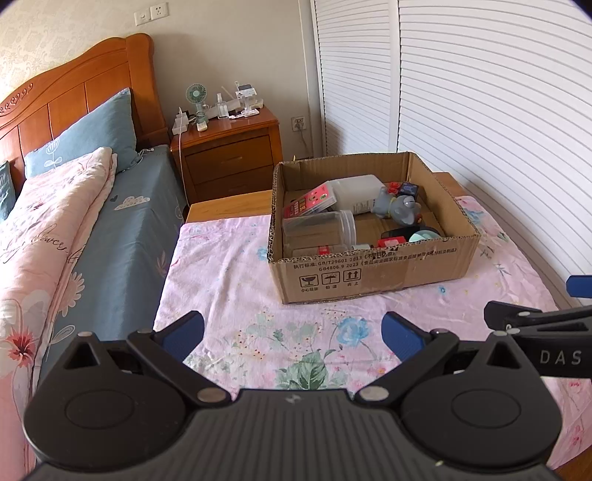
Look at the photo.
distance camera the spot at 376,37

~0.697 metres

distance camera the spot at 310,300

~0.329 metres

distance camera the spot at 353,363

~0.269 metres

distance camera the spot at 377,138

~0.977 metres

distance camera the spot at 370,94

~0.901 metres

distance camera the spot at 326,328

~0.305 metres

